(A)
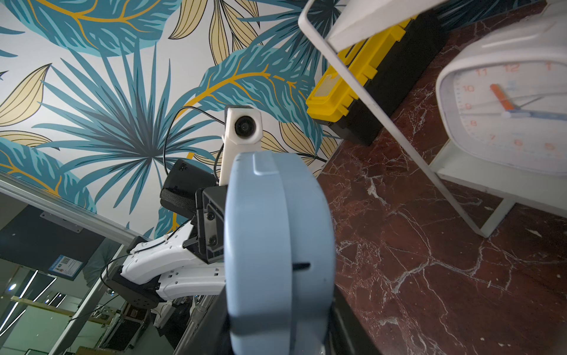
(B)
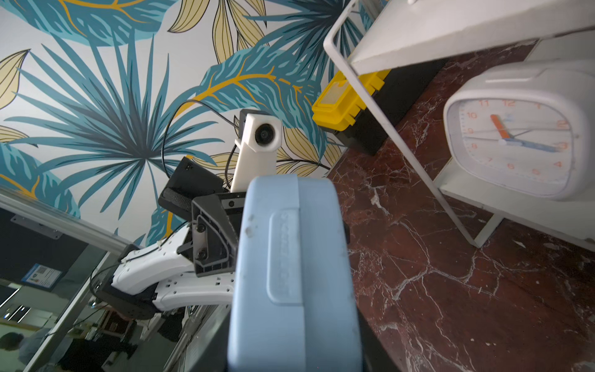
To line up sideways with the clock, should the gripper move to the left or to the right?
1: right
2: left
1
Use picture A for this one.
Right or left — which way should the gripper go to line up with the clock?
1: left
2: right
2
